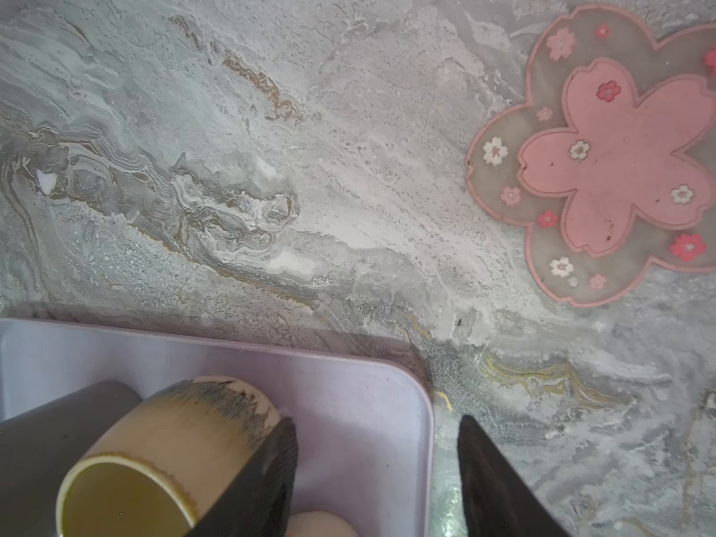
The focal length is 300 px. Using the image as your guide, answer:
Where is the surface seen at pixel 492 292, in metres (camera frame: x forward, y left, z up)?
(0.184, -0.084, -0.014)

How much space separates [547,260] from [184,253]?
0.252 m

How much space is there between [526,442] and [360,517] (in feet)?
0.409

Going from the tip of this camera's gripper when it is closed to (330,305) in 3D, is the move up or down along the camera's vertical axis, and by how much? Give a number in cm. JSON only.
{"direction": "up", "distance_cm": 2.5}

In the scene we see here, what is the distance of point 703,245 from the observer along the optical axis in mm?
154

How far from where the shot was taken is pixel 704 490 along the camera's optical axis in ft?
0.541

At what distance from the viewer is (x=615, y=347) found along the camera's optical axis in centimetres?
17.0

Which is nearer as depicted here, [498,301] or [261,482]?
[261,482]

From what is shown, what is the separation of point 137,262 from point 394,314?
0.206m

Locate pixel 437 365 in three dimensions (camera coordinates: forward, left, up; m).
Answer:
(0.197, -0.053, -0.059)

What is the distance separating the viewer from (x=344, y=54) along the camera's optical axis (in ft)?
0.634

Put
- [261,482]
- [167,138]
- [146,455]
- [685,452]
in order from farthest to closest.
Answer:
[167,138], [685,452], [146,455], [261,482]

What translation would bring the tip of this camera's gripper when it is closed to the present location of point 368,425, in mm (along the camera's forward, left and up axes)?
(113, -3, -52)

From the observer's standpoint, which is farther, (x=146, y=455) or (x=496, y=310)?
(x=496, y=310)

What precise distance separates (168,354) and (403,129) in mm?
233

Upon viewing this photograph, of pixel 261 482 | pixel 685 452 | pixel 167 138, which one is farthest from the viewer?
pixel 167 138

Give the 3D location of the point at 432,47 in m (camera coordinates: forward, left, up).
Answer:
(0.180, -0.046, 0.126)

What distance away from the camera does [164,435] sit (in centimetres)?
15.2

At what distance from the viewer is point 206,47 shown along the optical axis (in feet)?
0.709

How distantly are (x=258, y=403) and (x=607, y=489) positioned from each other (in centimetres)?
21.8

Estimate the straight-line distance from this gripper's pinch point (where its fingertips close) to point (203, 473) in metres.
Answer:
0.100

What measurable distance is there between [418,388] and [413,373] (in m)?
0.015

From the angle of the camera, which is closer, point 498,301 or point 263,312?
point 498,301

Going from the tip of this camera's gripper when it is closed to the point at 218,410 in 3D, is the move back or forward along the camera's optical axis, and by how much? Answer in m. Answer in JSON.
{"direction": "forward", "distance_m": 0.074}

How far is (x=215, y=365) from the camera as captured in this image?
0.234 metres

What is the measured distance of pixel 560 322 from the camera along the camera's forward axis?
0.176 metres

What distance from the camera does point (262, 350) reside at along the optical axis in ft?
0.691
